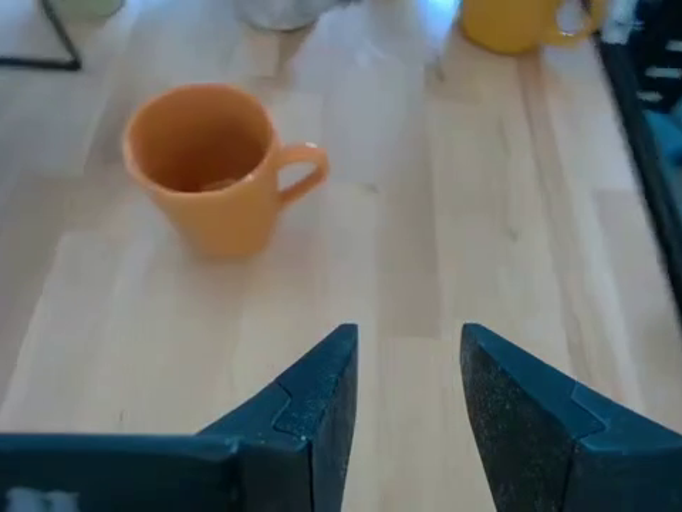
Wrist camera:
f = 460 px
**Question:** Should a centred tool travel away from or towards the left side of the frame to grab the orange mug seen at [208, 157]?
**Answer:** Towards

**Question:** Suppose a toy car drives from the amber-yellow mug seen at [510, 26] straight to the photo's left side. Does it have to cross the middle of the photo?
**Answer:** Yes

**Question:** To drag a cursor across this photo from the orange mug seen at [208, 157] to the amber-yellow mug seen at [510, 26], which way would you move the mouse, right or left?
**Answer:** Right

